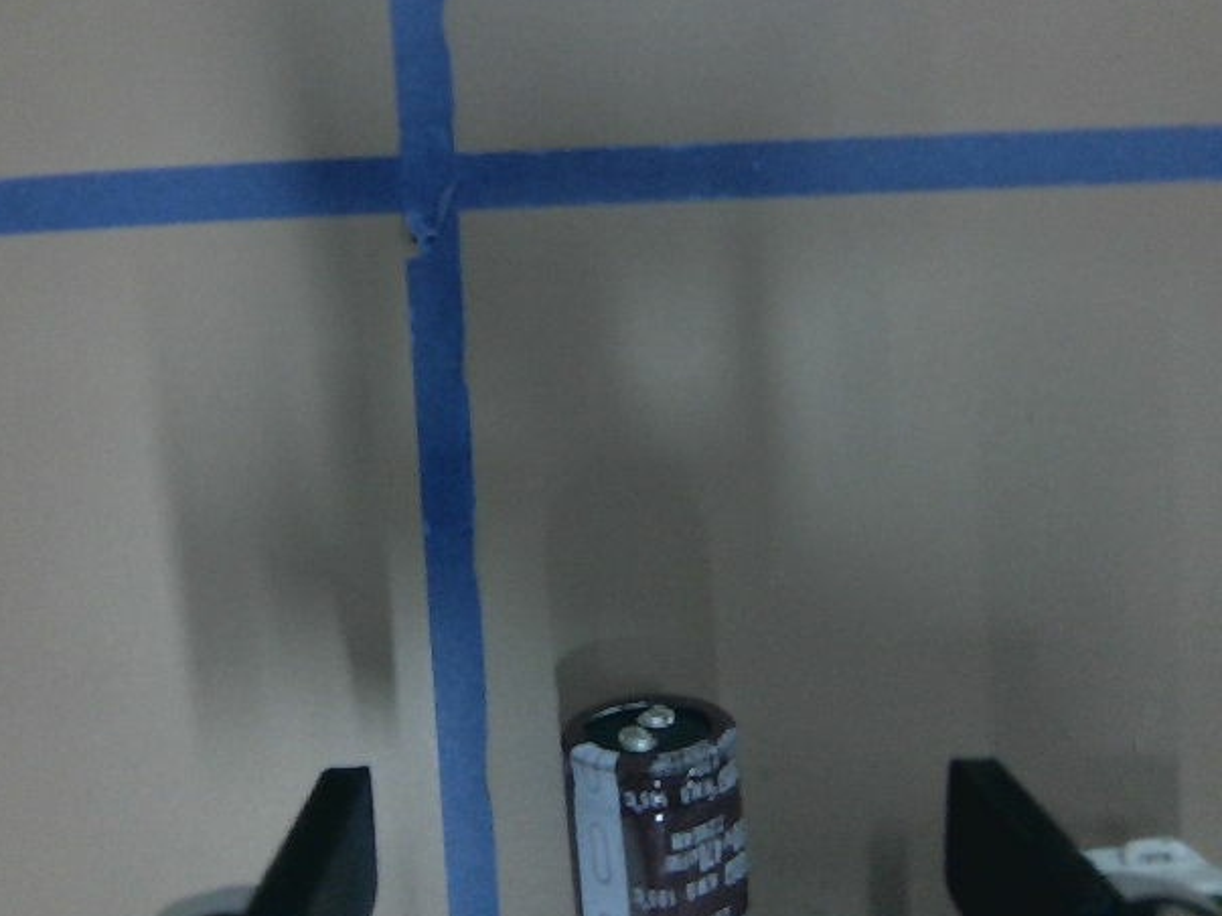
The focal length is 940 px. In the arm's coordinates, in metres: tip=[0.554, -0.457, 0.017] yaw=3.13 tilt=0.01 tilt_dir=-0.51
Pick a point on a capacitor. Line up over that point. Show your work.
Capacitor: at (655, 819)
Going straight down, the gripper lands at: (651, 783)
Error right in the picture ≈ 0.000 m
Error up in the picture ≈ 0.000 m
Picture right, in the arm's axes = (cos(yaw), sin(yaw)) = (cos(3.13), sin(3.13)) = (-1.000, 0.012)
Picture up, in the arm's axes = (-sin(yaw), cos(yaw)) = (-0.012, -1.000)
Move = error right × picture right + error up × picture up = 0.000 × (-1.000, 0.012) + 0.000 × (-0.012, -1.000) = (0.000, 0.000) m
Target = tip + move = (0.554, -0.457) + (0.000, 0.000) = (0.554, -0.457) m
Distance to move = √(0.000² + 0.000²) = 0.000 m
Already lined up (within 0.02 m)? 0.000 < 0.02, so yes
